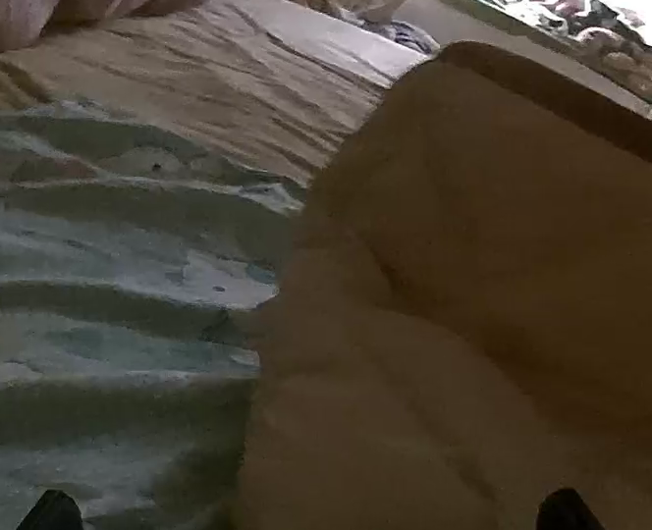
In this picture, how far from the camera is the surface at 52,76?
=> Roughly 54.2 centimetres from the viewpoint.
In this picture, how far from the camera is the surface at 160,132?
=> Roughly 45.2 centimetres from the viewpoint.
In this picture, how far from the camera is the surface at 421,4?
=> Roughly 253.7 centimetres from the viewpoint.
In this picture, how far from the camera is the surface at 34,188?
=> Roughly 35.9 centimetres from the viewpoint.
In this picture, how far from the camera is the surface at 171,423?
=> Roughly 23.7 centimetres from the viewpoint.
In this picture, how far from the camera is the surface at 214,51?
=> Roughly 81.7 centimetres from the viewpoint.
